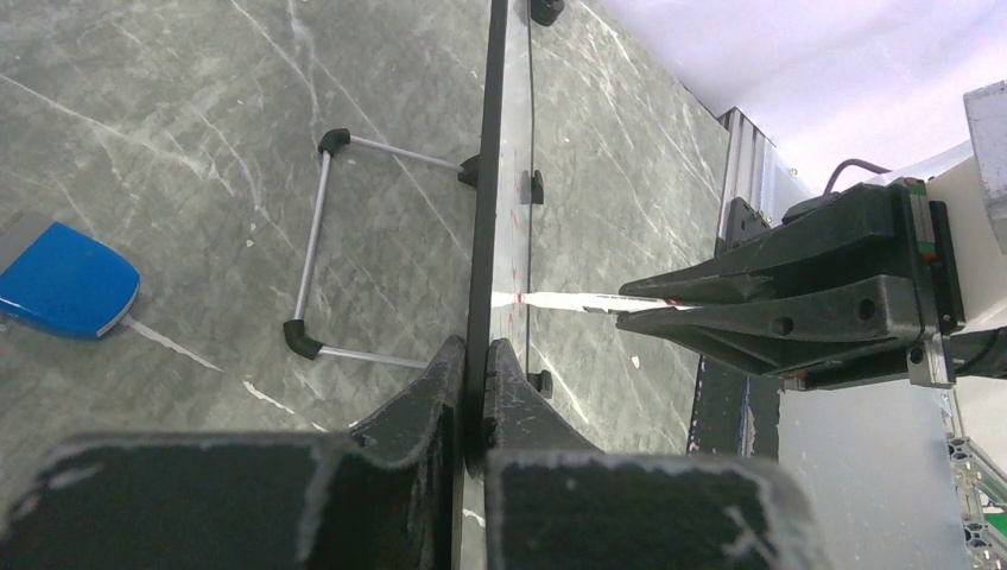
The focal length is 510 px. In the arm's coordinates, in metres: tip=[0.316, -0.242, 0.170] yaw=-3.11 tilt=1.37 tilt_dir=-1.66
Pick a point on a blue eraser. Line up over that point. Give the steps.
Blue eraser: at (68, 279)
Spot straight below the gripper: (329, 433)
Error right in the picture ~ -0.129 m
Error up in the picture ~ 0.048 m
Picture right, in the arm's axes = (cos(yaw), sin(yaw)) = (cos(-3.11), sin(-3.11)) = (-1.000, -0.032)
Picture up, in the arm's axes = (-sin(yaw), cos(yaw)) = (0.032, -1.000)
Move = error right * picture right + error up * picture up = -0.129 * (-1.000, -0.032) + 0.048 * (0.032, -1.000) = (0.131, -0.044) m
Target = tip + move = (0.316, -0.242) + (0.131, -0.044) = (0.447, -0.286) m
Length of the move = sqrt(0.131**2 + (-0.044)**2) = 0.138 m
Lined up already (within 0.02 m)? 0.138 >= 0.02, so no
